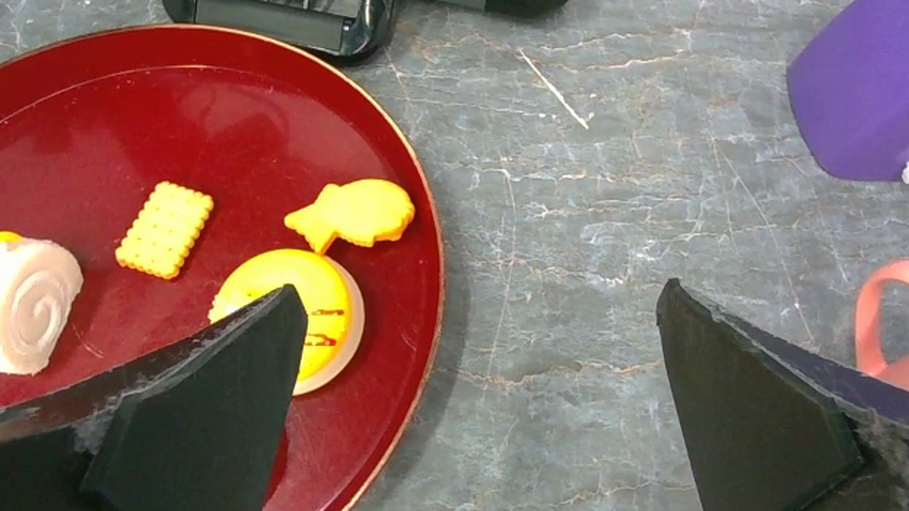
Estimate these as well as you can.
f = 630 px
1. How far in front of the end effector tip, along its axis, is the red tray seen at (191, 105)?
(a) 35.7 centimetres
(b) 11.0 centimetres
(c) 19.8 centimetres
(c)
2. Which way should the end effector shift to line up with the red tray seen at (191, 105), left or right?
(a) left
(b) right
(a)
